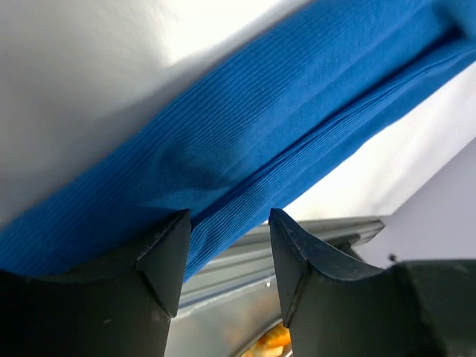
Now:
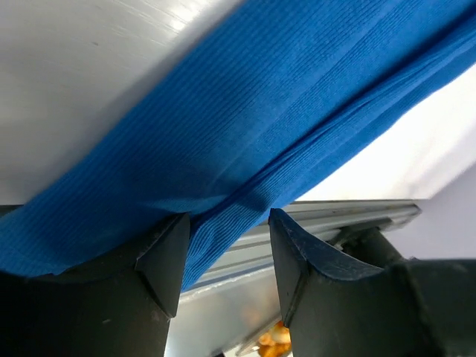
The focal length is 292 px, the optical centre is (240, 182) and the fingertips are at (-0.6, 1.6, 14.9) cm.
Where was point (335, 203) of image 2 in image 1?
[308, 222]
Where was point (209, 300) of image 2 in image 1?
[188, 322]
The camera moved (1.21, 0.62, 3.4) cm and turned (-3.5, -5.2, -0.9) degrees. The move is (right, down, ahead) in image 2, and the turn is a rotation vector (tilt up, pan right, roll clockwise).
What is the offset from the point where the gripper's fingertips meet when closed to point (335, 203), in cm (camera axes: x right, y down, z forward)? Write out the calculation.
Same point in image 1: (308, 222)
Lens distortion: small
With the camera's turn undone = (308, 222) rotated by (3.5, 5.2, 0.9) degrees = (336, 206)
Disparity in y = 206 − 203 = 3 px, too small to triangulate
Depth by eye ≈ 27.9 cm
Right of the camera = (x − centre x) × depth / focal length = (335 − 240) × 27.9 / 292 = 9.1 cm
Down from the camera = (y − centre y) × depth / focal length = (203 − 182) × 27.9 / 292 = 2.0 cm
Offset = (right, down, depth) − fingertips = (9.1, 2.0, 27.9) − (-0.6, 1.6, 14.9) = (9.7, 0.4, 13.0) cm
Between the fingers? no
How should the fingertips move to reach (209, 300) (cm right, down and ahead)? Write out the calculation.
Same point in image 1: (188, 322)
Lens distortion: small
With the camera's turn undone = (188, 322) rotated by (3.5, 5.2, 0.9) degrees = (214, 299)
Disparity in x = 214 − 209 = 5 px, too small to triangulate
Depth by eye ≈ 30.4 cm
Right of the camera = (x − centre x) × depth / focal length = (209 − 240) × 30.4 / 292 = -3.2 cm
Down from the camera = (y − centre y) × depth / focal length = (300 − 182) × 30.4 / 292 = 12.3 cm
Offset = (right, down, depth) − fingertips = (-3.2, 12.3, 30.4) − (-0.6, 1.6, 14.9) = (-2.6, 10.7, 15.5) cm
Between the fingers? no
